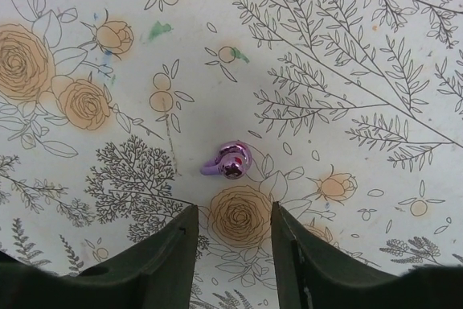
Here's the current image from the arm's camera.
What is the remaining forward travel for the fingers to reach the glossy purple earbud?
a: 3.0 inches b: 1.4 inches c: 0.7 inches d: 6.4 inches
c
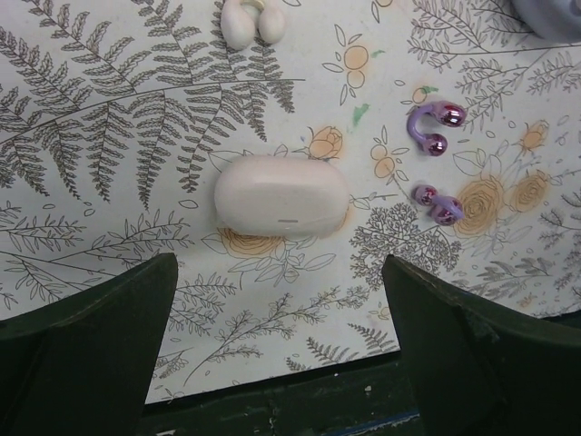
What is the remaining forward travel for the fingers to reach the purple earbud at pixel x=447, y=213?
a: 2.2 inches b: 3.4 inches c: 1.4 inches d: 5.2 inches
a
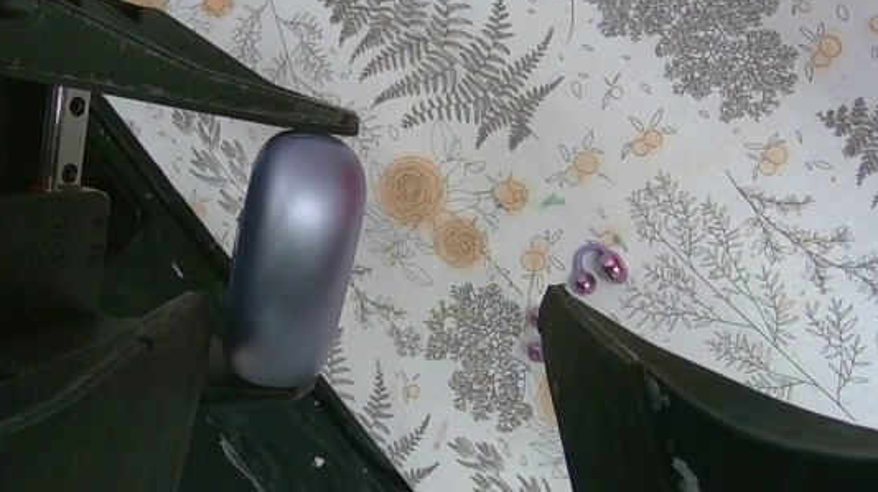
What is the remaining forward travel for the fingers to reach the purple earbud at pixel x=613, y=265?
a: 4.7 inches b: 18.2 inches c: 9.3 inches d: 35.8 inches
a
